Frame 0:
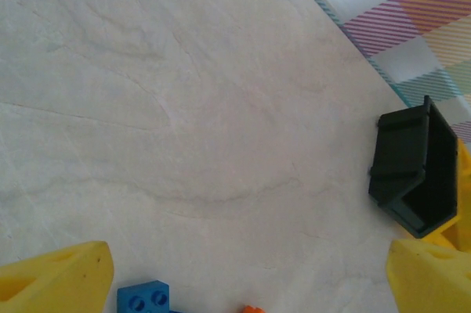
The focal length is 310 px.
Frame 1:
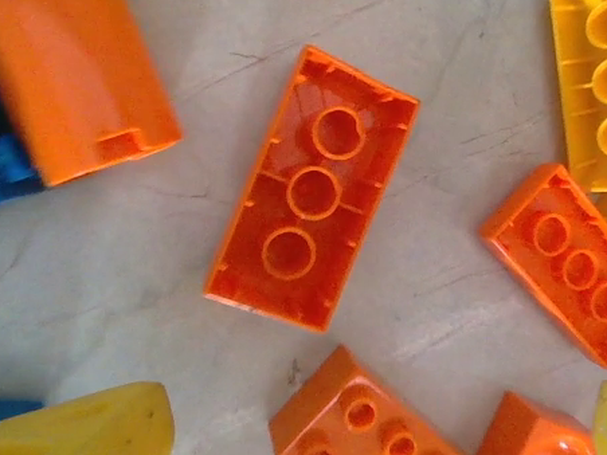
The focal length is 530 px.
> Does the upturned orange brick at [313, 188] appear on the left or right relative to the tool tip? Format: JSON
{"value": "left"}
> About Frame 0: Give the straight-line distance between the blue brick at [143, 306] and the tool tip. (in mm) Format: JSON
{"value_mm": 156}
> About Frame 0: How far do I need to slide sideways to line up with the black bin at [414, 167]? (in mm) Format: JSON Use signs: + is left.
{"left_mm": -222}
